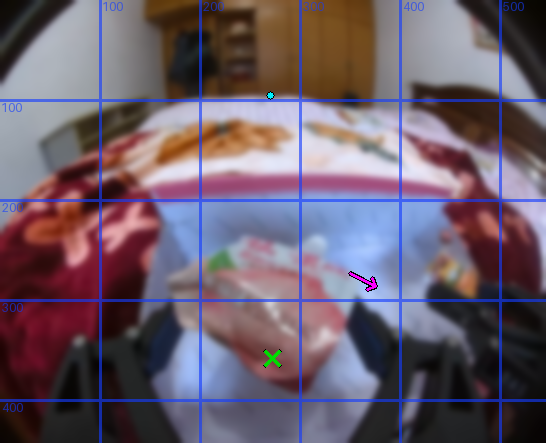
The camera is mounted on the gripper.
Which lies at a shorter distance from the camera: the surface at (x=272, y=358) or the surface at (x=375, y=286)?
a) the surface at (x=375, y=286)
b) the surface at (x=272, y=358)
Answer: b
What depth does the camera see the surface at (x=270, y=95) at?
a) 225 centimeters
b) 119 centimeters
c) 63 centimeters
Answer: a
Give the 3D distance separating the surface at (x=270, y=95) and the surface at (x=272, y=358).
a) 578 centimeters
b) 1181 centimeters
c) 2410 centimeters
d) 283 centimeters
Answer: d
